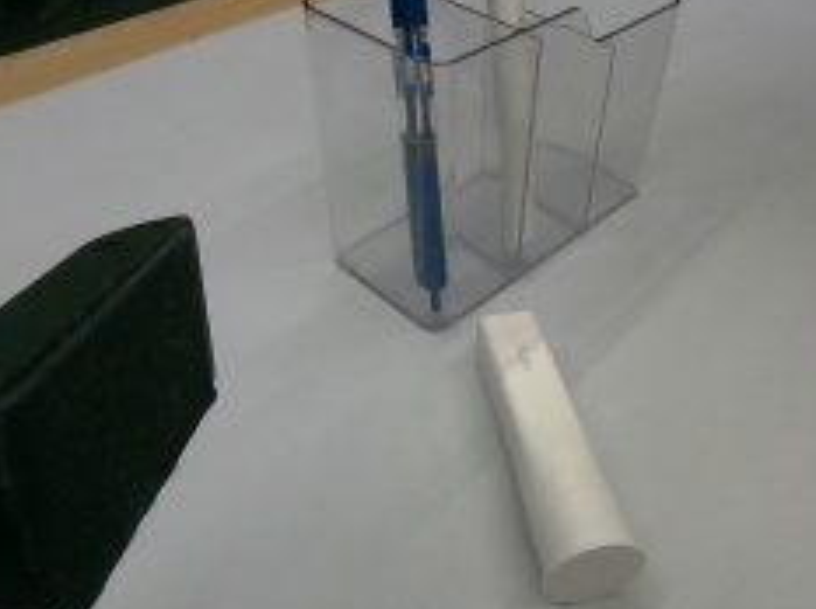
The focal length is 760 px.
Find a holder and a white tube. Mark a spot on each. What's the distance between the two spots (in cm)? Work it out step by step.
Holder: at (544, 85), depth ≈ 23.7 cm
White tube: at (590, 558), depth ≈ 18.4 cm
Gap in the image plane ≈ 12.9 cm
Depth gap = 23.7 − 18.4 = 5.3 cm
Straight-line distance = √(gap in the image plane² + depth gap²) = √(12.9² + 5.3²) = 13.9 cm
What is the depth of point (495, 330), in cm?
24.2
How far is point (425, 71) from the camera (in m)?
0.20
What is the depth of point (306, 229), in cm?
31.0
